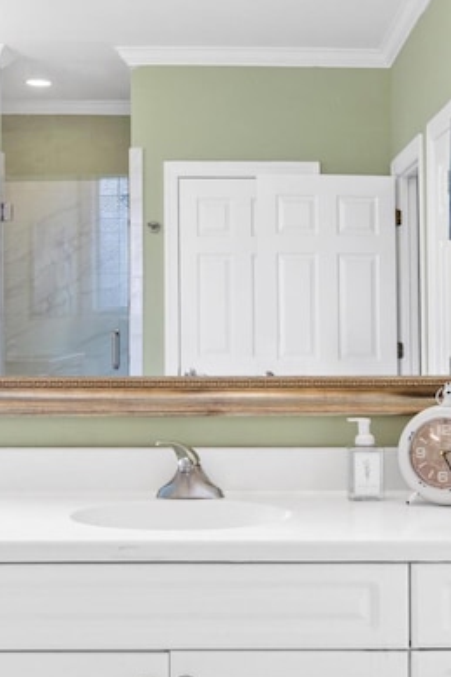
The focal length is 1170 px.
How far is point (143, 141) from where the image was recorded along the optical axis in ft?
7.88

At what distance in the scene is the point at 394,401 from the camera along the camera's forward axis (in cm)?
244

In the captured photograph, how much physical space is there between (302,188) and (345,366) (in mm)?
379

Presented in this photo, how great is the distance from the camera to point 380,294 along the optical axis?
2407 mm

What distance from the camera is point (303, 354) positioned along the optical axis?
2.43m

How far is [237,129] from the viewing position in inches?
94.6

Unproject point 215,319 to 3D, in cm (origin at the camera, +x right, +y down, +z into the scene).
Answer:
(-2, -4, 242)

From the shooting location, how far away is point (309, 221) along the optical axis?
240 centimetres

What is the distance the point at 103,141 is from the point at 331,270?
0.54 meters

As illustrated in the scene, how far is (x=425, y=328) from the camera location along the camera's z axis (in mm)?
2413

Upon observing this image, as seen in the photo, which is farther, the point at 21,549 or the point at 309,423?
the point at 309,423

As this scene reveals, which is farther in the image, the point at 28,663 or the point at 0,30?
the point at 0,30

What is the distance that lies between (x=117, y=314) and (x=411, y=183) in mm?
665

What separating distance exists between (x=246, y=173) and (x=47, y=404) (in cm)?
63

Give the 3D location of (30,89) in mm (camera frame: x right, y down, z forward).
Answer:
(-403, -516, 2436)

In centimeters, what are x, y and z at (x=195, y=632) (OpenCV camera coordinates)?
(-5, 48, 190)

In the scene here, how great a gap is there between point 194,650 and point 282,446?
655 mm

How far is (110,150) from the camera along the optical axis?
7.91 feet

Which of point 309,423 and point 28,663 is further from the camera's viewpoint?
point 309,423

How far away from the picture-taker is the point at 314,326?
7.93 feet

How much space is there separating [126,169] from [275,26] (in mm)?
428
